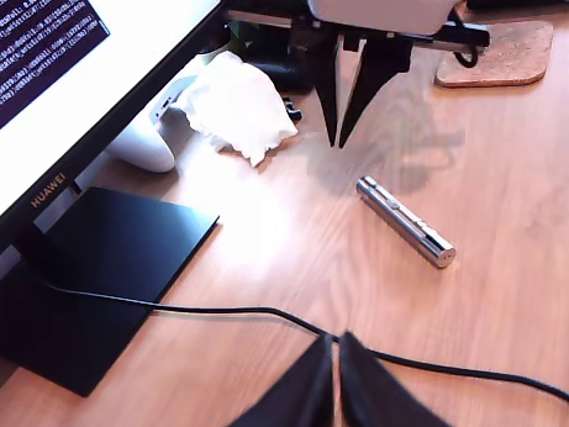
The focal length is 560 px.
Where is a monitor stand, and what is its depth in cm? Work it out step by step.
Position in the image: (116, 244)
Endpoints: (19, 364), (142, 197)
Span in the image = √((142 − 19)² + (364 − 197)²) = 207 px
Actual span ≈ 18.5 cm
Depth = focal length × actual span / span in the image = 560 × 18.5 / 207 = 50.0 cm
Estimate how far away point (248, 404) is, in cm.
37.0
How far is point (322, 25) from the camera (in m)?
0.350
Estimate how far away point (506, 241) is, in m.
0.398
